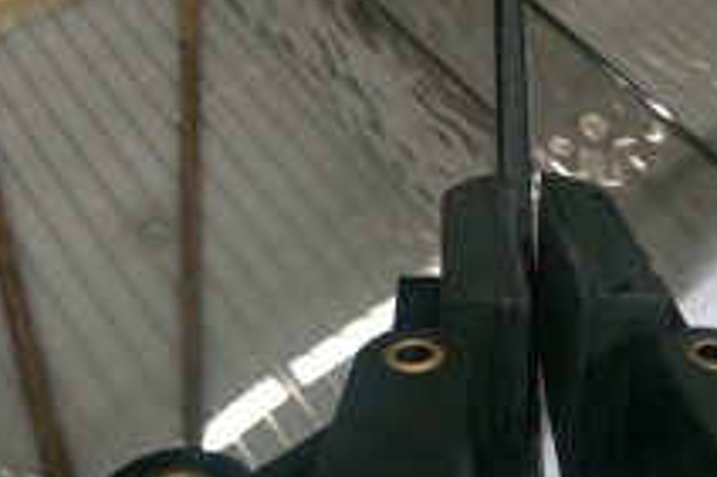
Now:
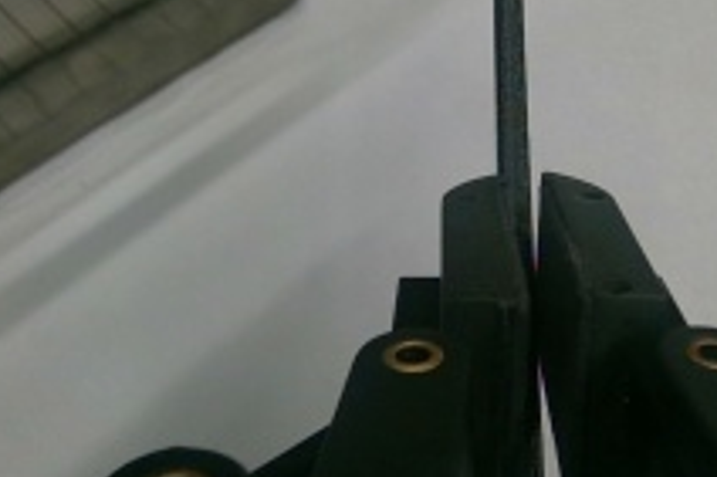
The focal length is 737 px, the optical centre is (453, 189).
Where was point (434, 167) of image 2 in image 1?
out of view
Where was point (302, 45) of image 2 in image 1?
hidden
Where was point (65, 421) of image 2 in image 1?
out of view
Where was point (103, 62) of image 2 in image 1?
out of view
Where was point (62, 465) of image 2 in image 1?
out of view
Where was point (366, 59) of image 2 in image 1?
hidden
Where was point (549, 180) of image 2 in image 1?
on the gripper
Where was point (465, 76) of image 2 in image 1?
out of view
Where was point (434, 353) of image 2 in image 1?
on the gripper
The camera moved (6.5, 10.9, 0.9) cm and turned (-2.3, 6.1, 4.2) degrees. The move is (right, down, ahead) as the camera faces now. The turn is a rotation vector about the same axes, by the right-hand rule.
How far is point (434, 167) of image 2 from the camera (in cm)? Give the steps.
In image 1: out of view, so can't triangulate
Depth by eye: about 20.0 cm
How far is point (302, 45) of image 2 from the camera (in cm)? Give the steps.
In image 1: hidden, so can't triangulate
Depth by eye: about 21.4 cm
